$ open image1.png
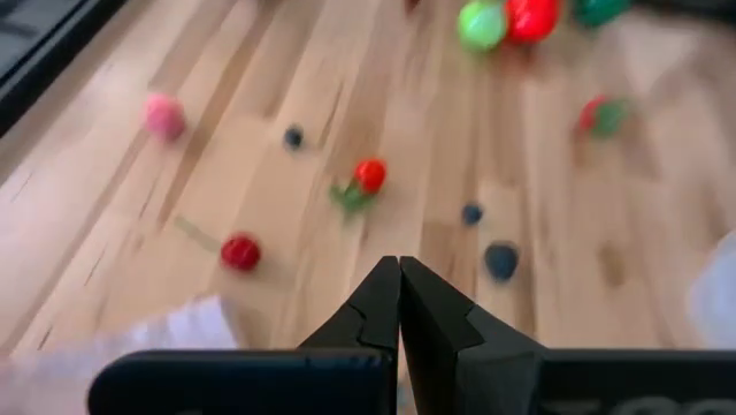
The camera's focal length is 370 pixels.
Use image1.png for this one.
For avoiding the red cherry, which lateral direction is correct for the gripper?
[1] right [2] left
1
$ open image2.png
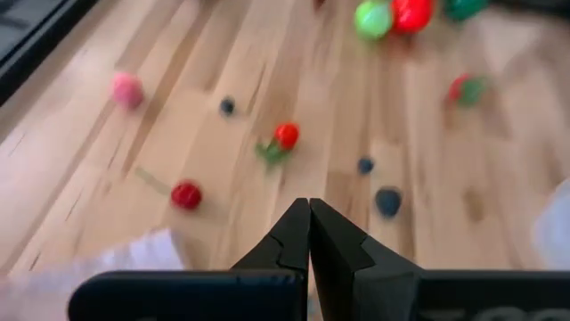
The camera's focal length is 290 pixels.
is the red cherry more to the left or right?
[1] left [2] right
1
